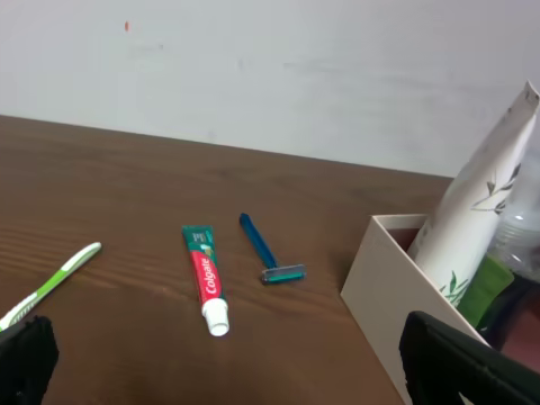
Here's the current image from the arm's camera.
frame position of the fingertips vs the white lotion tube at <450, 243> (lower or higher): lower
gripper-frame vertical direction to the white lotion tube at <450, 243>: down
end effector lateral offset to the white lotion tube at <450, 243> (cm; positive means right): 15
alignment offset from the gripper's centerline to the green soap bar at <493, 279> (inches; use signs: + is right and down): (8, 3)
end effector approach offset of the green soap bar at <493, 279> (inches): 5
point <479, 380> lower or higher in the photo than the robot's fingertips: lower
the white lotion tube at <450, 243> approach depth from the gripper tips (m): 0.13
